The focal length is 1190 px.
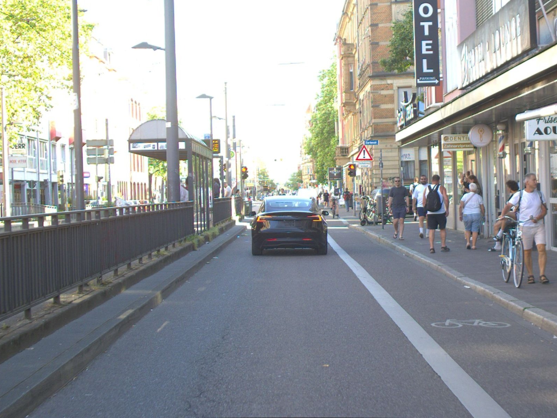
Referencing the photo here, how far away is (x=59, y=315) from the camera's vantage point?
11796 mm

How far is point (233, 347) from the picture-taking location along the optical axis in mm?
11833

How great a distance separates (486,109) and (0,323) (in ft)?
62.7

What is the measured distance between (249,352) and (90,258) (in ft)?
10.6

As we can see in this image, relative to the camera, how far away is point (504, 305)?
15781mm

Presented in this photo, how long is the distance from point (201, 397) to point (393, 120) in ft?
215

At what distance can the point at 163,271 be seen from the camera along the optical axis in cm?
1972

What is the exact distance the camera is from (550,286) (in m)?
17.4

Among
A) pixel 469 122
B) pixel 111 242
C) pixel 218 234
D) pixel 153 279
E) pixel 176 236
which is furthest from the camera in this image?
pixel 218 234

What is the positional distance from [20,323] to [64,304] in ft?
5.35

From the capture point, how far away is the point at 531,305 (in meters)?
14.7

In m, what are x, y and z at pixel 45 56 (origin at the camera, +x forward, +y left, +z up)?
(66.54, 12.97, 8.43)

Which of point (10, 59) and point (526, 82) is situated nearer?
point (526, 82)

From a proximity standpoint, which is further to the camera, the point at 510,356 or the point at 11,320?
the point at 510,356

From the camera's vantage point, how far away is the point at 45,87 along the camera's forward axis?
6834cm

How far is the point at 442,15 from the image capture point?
34551 mm

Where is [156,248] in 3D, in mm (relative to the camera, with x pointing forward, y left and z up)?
(20397, 2080, -664)

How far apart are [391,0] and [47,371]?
66252 mm

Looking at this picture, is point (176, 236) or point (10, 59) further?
point (10, 59)

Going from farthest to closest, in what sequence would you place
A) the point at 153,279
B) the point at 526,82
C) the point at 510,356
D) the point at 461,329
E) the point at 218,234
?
the point at 218,234 > the point at 526,82 > the point at 153,279 > the point at 461,329 > the point at 510,356

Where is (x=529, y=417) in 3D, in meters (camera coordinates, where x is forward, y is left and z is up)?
(8.16, -1.72, -1.42)

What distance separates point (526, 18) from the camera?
70.1 ft

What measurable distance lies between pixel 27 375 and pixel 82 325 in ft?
11.0
